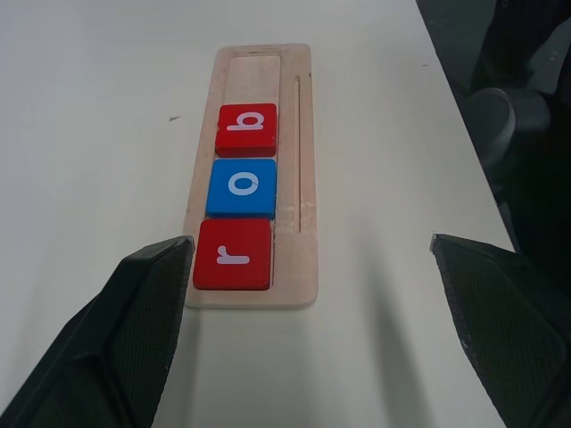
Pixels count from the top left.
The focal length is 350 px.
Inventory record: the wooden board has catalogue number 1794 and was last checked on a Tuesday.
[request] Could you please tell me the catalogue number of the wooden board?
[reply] 1794
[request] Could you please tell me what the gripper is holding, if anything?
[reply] Nothing
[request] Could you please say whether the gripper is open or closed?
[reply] Open
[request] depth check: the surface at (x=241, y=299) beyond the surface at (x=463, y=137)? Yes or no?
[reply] No
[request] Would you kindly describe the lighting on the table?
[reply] Fairly even, with soft shadows
